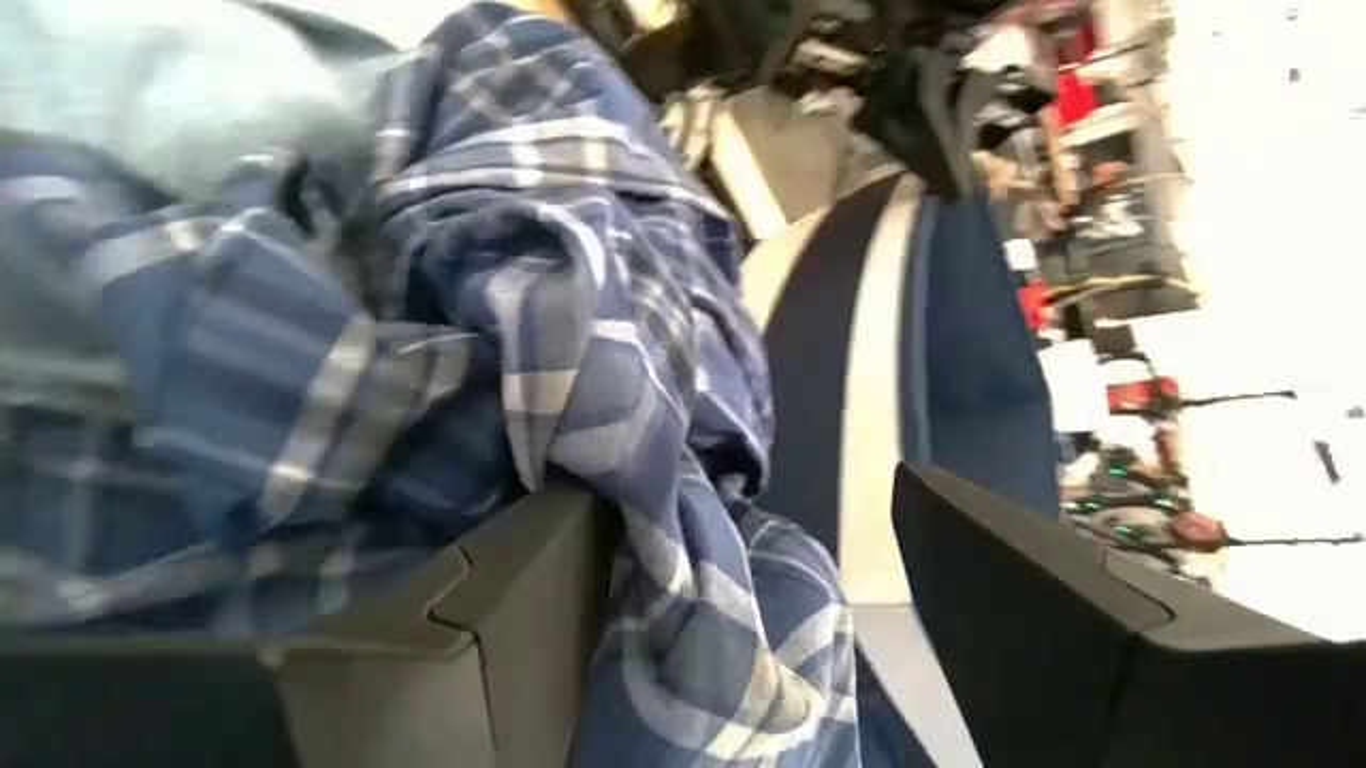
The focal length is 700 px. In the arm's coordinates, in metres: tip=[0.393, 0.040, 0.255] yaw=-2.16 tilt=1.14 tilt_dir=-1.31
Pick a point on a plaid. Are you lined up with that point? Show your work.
Plaid: at (639, 427)
Going straight down, the gripper lands at: (563, 531)
Offset right in the image ≈ -0.028 m (measured in the arm's xy plane; from this camera angle, the point appears right of the landing spot)
Offset up in the image ≈ 0.004 m
Image right, in the arm's axes = (cos(yaw), sin(yaw)) = (cos(-2.16), sin(-2.16)) = (-0.556, -0.831)
Image up, in the arm's axes = (-sin(yaw), cos(yaw)) = (0.831, -0.556)
Move = offset right × image right + offset up × image up = -0.028 × (-0.556, -0.831) + 0.004 × (0.831, -0.556) = (0.019, 0.021) m
Goal = tip + move = (0.393, 0.040) + (0.019, 0.021) = (0.412, 0.061) m
Length of the move = √(0.019² + 0.021²) = 0.028 m
Lined up (within 0.02 m)? 0.028 ≥ 0.02, so no
